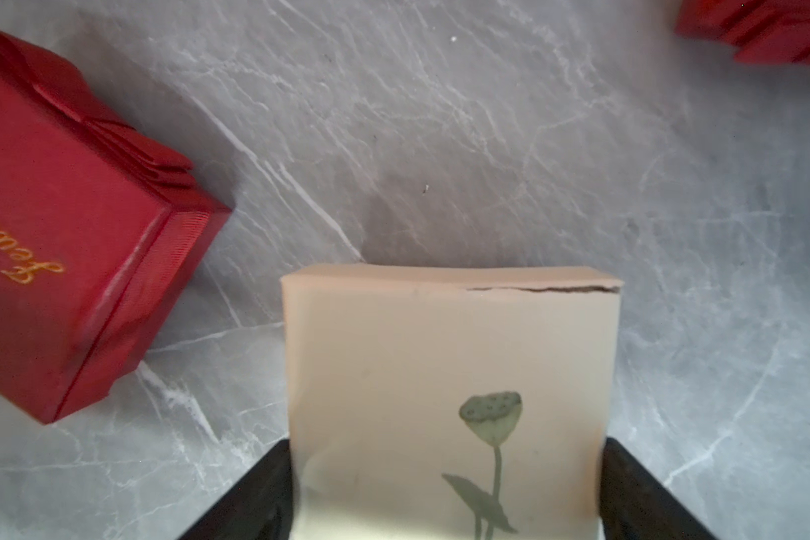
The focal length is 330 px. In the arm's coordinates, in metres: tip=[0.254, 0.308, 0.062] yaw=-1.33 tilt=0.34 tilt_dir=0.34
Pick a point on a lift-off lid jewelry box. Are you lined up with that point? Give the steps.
Lift-off lid jewelry box: pixel (446, 369)
Where the gripper would land: (449, 457)
Offset right in the image ≈ -0.002 m
Offset up in the image ≈ 0.027 m
Image right, in the arm's axes = (cos(yaw), sin(yaw)) = (cos(-1.33), sin(-1.33)) = (0.238, -0.971)
Image up, in the arm's axes = (-sin(yaw), cos(yaw)) = (0.971, 0.238)
Move = offset right × image right + offset up × image up = -0.002 × (0.238, -0.971) + 0.027 × (0.971, 0.238) = (0.026, 0.008) m
Target = tip + move = (0.254, 0.308) + (0.026, 0.008) = (0.280, 0.316) m
Length of the move = √(0.026² + 0.008²) = 0.027 m
Lined up (within 0.02 m)? 0.027 ≥ 0.02, so no
